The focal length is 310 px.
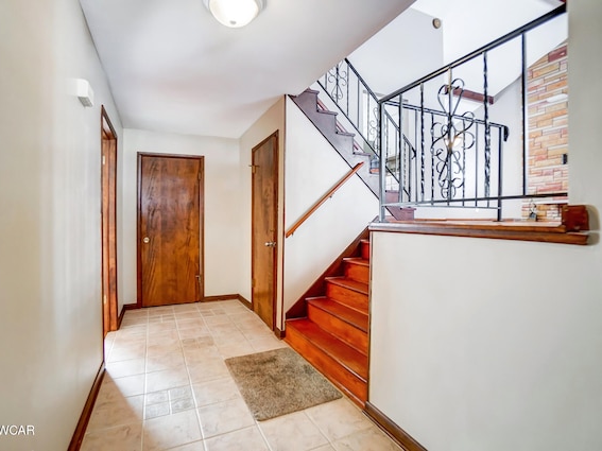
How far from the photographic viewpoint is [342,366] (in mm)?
2277

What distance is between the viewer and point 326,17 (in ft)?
6.21

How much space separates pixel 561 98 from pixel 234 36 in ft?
15.6

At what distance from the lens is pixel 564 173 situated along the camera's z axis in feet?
14.3

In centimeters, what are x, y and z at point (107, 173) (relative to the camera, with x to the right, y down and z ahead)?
(-205, -55, 320)

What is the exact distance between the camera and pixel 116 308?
11.1 ft

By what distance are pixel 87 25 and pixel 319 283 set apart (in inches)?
112

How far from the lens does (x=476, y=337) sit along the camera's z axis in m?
1.36

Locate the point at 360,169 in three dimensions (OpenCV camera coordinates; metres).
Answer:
(0.67, -0.64, 3.52)

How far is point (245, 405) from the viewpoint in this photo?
206cm

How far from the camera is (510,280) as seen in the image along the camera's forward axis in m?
1.24

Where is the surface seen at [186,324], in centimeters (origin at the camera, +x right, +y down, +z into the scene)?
(-137, 117, 361)

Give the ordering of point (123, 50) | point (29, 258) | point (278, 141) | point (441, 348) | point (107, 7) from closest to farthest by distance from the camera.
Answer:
point (29, 258), point (441, 348), point (107, 7), point (123, 50), point (278, 141)

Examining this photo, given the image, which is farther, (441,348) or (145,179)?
(145,179)

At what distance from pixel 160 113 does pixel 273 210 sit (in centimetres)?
176

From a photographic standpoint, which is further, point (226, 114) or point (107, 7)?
point (226, 114)

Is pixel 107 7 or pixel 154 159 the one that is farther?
pixel 154 159

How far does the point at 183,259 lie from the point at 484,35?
5952 millimetres

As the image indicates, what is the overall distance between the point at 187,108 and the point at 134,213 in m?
1.68

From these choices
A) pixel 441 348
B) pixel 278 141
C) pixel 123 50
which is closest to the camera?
pixel 441 348

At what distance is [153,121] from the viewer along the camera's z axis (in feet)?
12.6

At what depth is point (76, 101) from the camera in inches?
68.6

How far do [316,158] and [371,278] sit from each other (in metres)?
1.70
